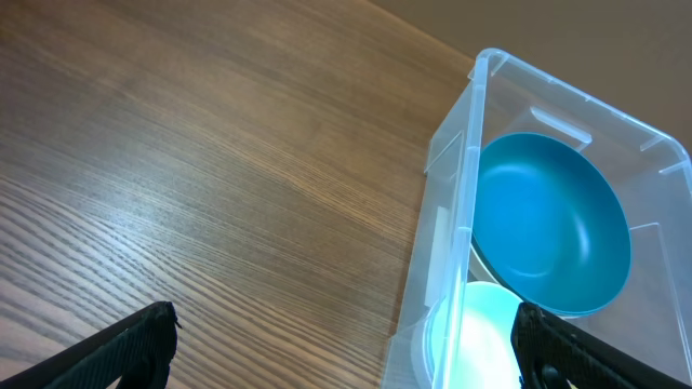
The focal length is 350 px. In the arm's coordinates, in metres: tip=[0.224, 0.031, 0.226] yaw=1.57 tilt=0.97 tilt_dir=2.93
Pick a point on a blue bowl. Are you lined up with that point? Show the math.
Blue bowl: pixel (551, 231)
Where the gripper would land if lowered vertically: (262, 359)
Gap right in the image ≈ 0.326 m
Gap up in the image ≈ 0.145 m
Image right, in the arm's axes = (cos(yaw), sin(yaw)) = (cos(1.57), sin(1.57)) = (0.001, 1.000)
Image up, in the arm's axes = (-sin(yaw), cos(yaw)) = (-1.000, 0.001)
Move = gap right · image right + gap up · image up = 0.326 · (0.001, 1.000) + 0.145 · (-1.000, 0.001) = (-0.145, 0.326) m
Target = tip + move = (0.224, 0.031) + (-0.145, 0.326) = (0.079, 0.357) m
Length of the move = √((-0.145)² + 0.326²) = 0.357 m
Lined up (within 0.02 m)? 0.357 ≥ 0.02, so no
